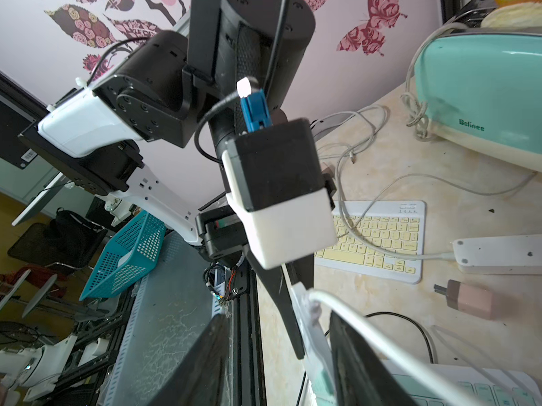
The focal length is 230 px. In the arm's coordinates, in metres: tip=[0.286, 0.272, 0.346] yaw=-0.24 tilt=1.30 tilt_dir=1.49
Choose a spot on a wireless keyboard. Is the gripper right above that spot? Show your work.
Wireless keyboard: at (391, 226)
Spot straight below the gripper: below the picture
Gap right in the picture ≈ 0.068 m
Gap up in the picture ≈ 0.243 m
Picture right, in the arm's axes = (cos(yaw), sin(yaw)) = (cos(-0.24), sin(-0.24)) = (0.971, -0.238)
Picture up, in the arm's axes = (-sin(yaw), cos(yaw)) = (0.238, 0.971)
Move = gap right × picture right + gap up × picture up = 0.068 × (0.971, -0.238) + 0.243 × (0.238, 0.971) = (0.124, 0.220) m
Goal = tip + move = (0.286, 0.272) + (0.124, 0.220) = (0.410, 0.492) m
Distance to move = √(0.124² + 0.220²) = 0.253 m
Lined up (within 0.02 m)? 0.253 ≥ 0.02, so no
